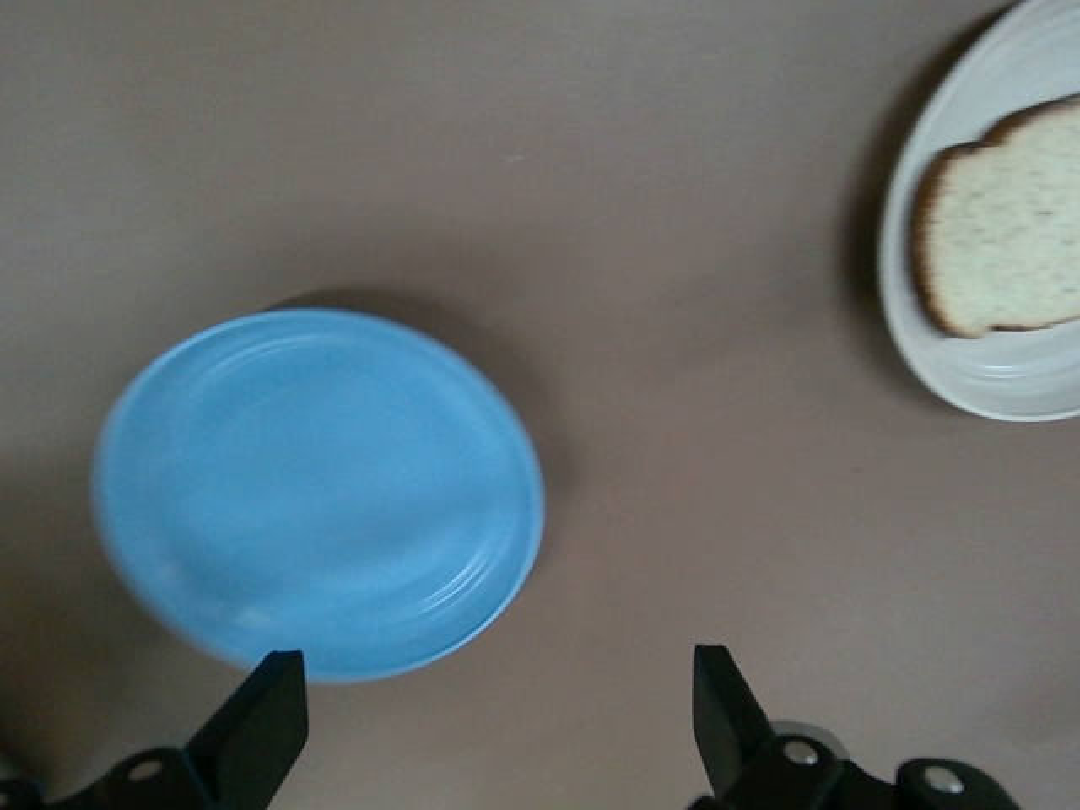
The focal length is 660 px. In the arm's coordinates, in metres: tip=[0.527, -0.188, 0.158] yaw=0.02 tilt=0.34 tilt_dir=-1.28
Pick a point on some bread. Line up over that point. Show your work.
Bread: pixel (996, 223)
Spot straight below the gripper: (490, 417)
Error right in the picture ≈ 0.231 m
Error up in the picture ≈ 0.080 m
Picture right, in the arm's axes = (cos(yaw), sin(yaw)) = (cos(0.02), sin(0.02)) = (1.000, 0.020)
Picture up, in the arm's axes = (-sin(yaw), cos(yaw)) = (-0.020, 1.000)
Move = error right × picture right + error up × picture up = 0.231 × (1.000, 0.020) + 0.080 × (-0.020, 1.000) = (0.229, 0.085) m
Target = tip + move = (0.527, -0.188) + (0.229, 0.085) = (0.756, -0.103) m
Length of the move = √(0.229² + 0.085²) = 0.244 m
Lined up before moving (within 0.02 m)? 0.244 ≥ 0.02, so no
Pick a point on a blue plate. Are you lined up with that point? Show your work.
Blue plate: pixel (321, 488)
Spot straight below the gripper: (490, 417)
Error right in the picture ≈ -0.084 m
Error up in the picture ≈ -0.036 m
Picture right, in the arm's axes = (cos(yaw), sin(yaw)) = (cos(0.02), sin(0.02)) = (1.000, 0.020)
Picture up, in the arm's axes = (-sin(yaw), cos(yaw)) = (-0.020, 1.000)
Move = error right × picture right + error up × picture up = -0.084 × (1.000, 0.020) + (-0.036) × (-0.020, 1.000) = (-0.083, -0.038) m
Target = tip + move = (0.527, -0.188) + (-0.083, -0.038) = (0.444, -0.226) m
Length of the move = √((-0.083)² + (-0.038)²) = 0.091 m
Lined up (within 0.02 m)? 0.091 ≥ 0.02, so no
